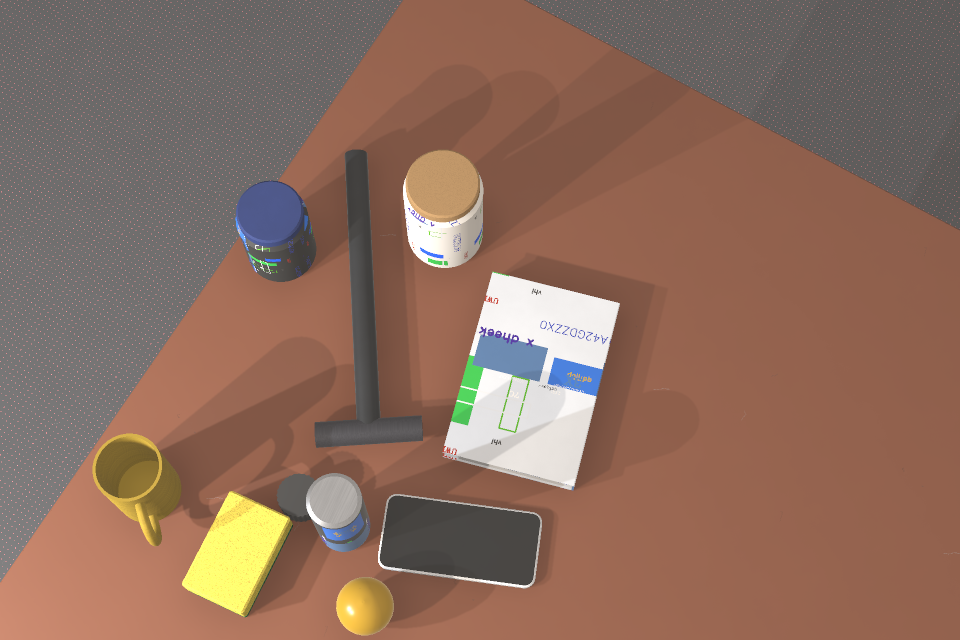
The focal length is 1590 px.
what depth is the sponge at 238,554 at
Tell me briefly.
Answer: Looks like 1.58 m.
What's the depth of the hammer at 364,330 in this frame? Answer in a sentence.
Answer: I'd say 1.66 m.
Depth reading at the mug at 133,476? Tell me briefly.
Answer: Roughly 1.63 m from the viewpoint.
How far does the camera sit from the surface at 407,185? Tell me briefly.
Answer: Maybe 1.58 m.
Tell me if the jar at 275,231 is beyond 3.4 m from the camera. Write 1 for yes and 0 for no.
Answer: 0
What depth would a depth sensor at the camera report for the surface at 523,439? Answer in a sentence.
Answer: The surface at 523,439 sits about 1.63 m away.
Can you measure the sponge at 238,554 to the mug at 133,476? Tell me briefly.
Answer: roughly 0.15 m
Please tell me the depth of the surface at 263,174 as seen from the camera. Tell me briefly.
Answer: Depth: 2.68 m.
